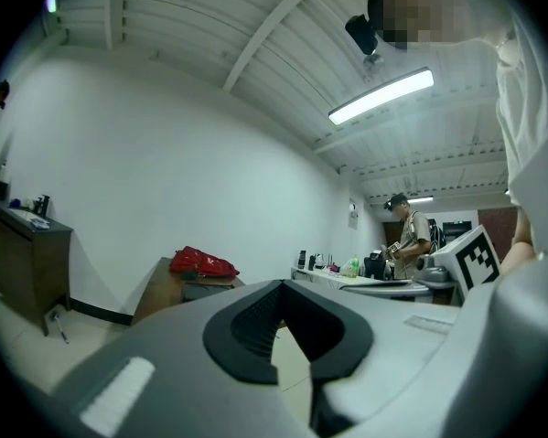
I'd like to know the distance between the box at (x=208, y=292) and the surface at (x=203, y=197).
~95 cm
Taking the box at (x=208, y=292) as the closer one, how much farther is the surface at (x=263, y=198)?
~111 cm
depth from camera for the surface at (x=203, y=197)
~122 cm
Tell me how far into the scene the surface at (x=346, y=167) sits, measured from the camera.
~274 cm
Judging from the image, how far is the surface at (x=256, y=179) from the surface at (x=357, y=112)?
~136 cm
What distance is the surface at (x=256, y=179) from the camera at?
~157 cm
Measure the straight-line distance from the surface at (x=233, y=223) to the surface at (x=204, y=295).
~96 cm
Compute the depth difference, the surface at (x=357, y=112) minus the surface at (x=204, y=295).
~62 cm
